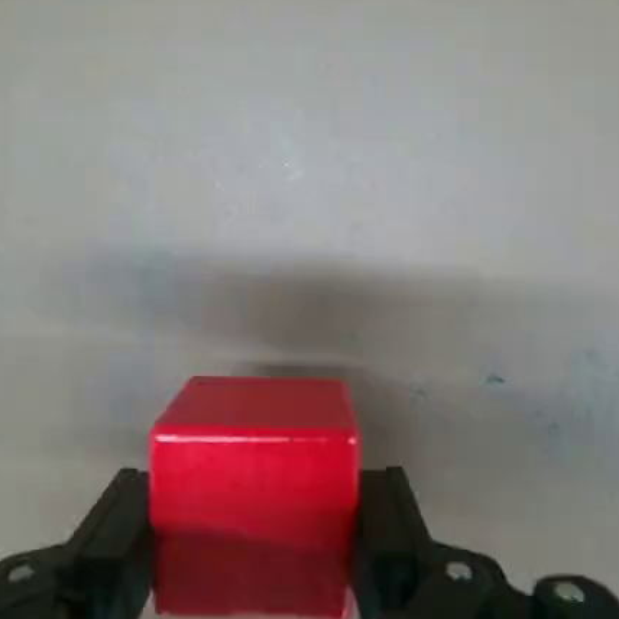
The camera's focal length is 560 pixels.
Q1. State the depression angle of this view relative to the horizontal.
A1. 83°

